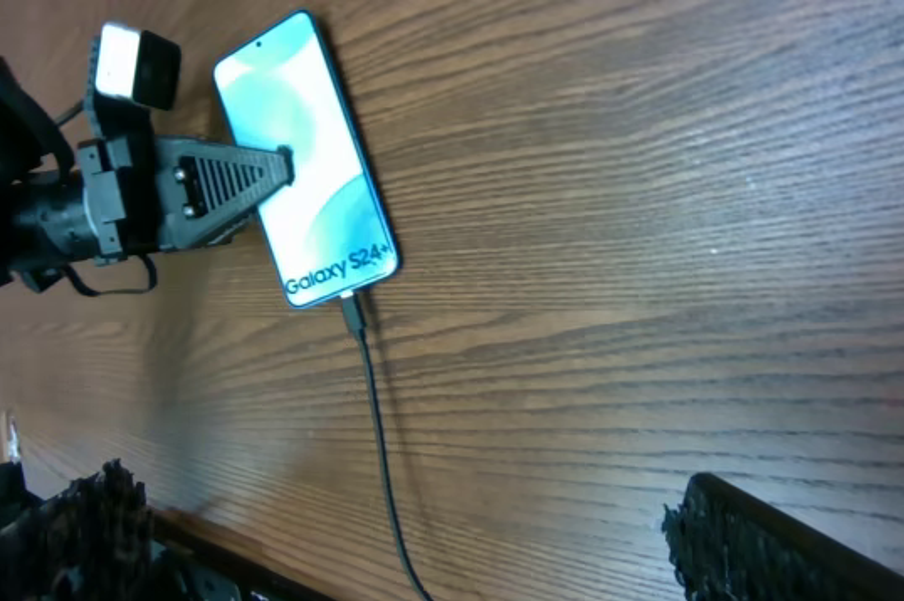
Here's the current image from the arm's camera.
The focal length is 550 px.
I want to know the distance between the gripper fingertips and the phone located at (x=276, y=81). Roughly is fine.
The gap is 282 millimeters.

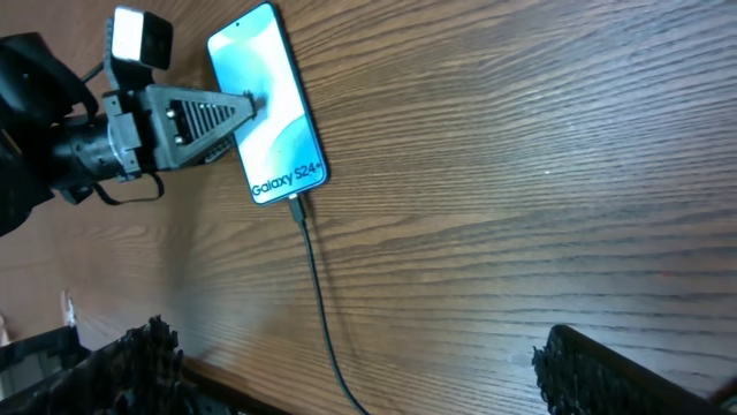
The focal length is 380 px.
I want to know the distance between the gripper fingertips and the phone located at (x=282, y=159). Roughly is fine.
The gap is 243 millimeters.

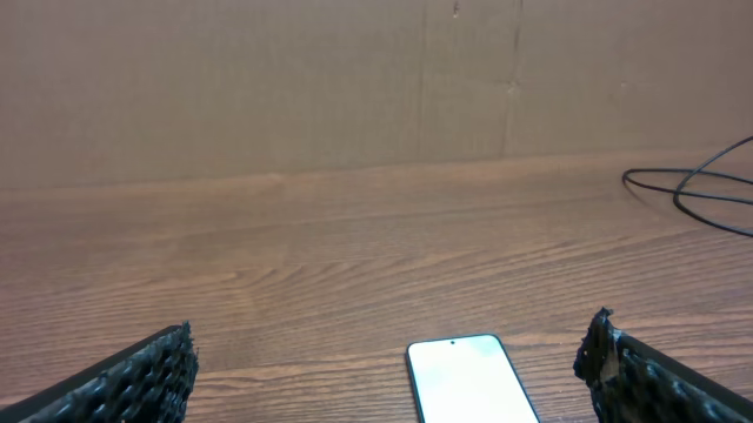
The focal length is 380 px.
I want to know the distance between the gripper fingertips and the phone located at (x=468, y=389). Roughly is fine.
The gap is 202 millimeters.

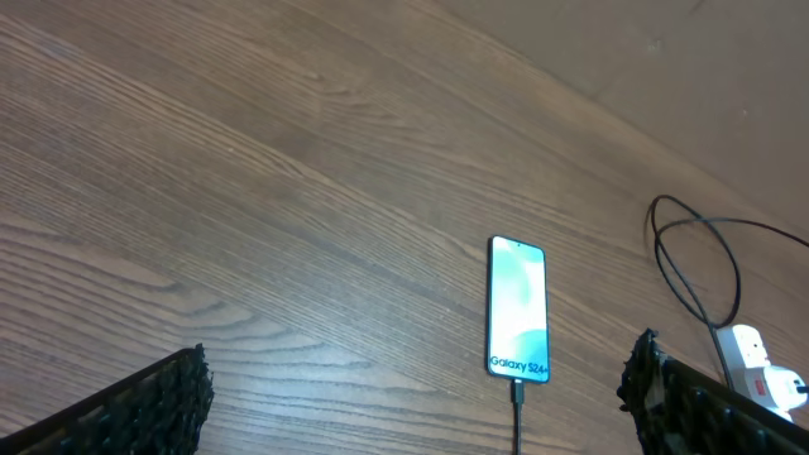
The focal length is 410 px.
I want to know the distance between the gripper fingertips and the phone located at (x=518, y=359). Roughly is fine.
The gap is 370 millimeters.

